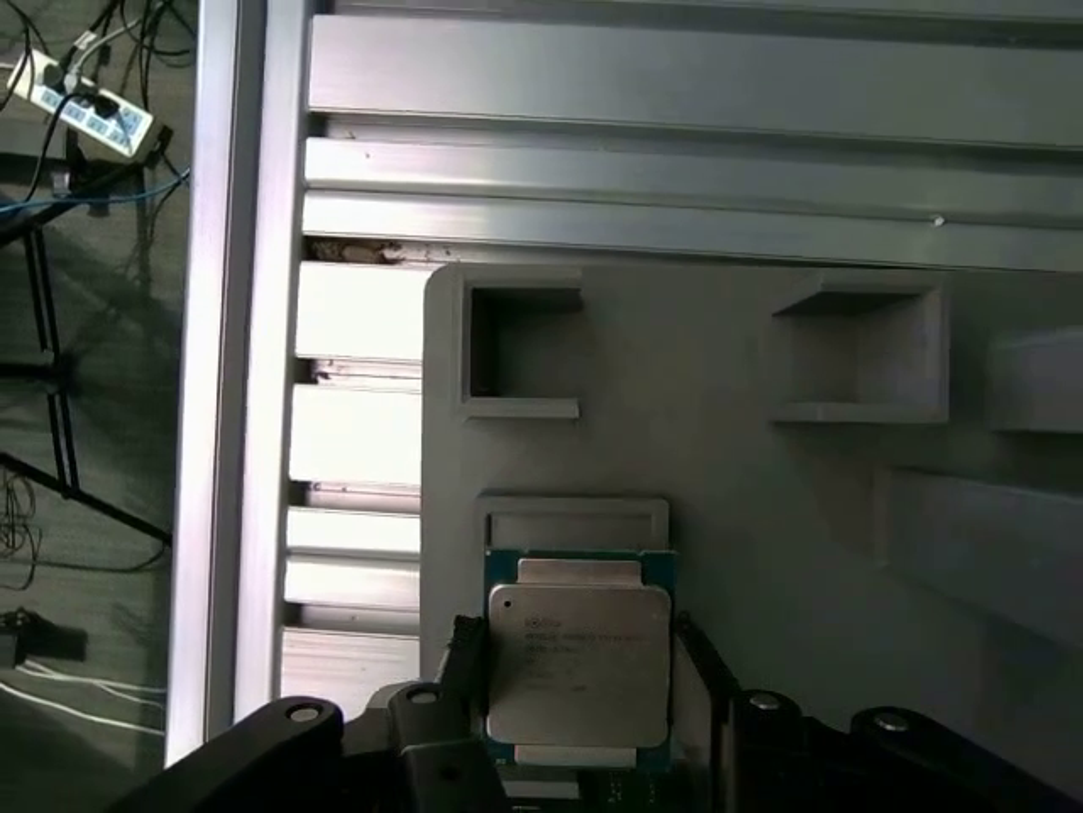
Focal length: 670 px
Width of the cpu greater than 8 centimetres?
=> No.
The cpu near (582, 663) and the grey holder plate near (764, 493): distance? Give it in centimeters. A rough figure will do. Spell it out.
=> Nine centimetres.
